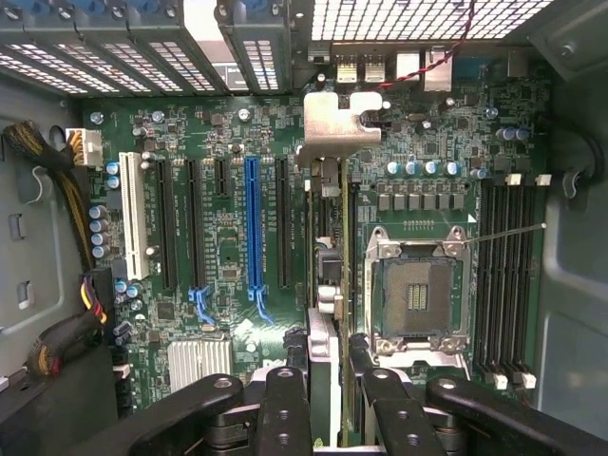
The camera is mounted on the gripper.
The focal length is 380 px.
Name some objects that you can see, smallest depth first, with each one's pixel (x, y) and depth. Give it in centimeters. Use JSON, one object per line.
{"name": "black cable bundle", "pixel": [25, 139], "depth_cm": 18.9}
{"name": "black cable bundle", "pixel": [64, 341], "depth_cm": 20.4}
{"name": "black cable bundle", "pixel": [597, 174], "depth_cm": 22.3}
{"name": "white PCI slot", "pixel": [130, 174], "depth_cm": 24.5}
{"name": "black PCIe slot", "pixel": [163, 168], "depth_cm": 25.1}
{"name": "black RAM slot", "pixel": [221, 166], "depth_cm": 25.1}
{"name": "black PCIe slot", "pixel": [194, 199], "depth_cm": 25.8}
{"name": "black PCIe slot", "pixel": [501, 195], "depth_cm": 25.8}
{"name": "black PCIe slot", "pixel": [283, 211], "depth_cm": 25.9}
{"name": "blue PCIe slot", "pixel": [256, 289], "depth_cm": 25.9}
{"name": "green computer motherboard", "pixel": [469, 157], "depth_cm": 25.9}
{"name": "black PCIe slot", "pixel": [352, 213], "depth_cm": 26.2}
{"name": "silver heat sink", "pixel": [189, 361], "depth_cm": 26.9}
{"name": "black PCIe slot", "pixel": [483, 311], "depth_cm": 27.1}

